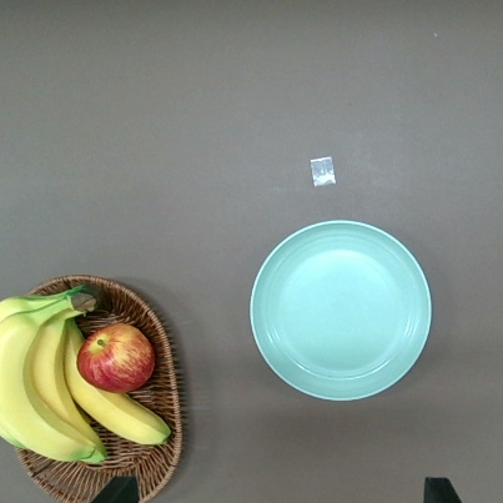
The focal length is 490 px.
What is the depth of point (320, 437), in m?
0.569
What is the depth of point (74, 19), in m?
0.538
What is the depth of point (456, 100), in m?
0.519
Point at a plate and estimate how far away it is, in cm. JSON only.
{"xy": [341, 308], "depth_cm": 54.6}
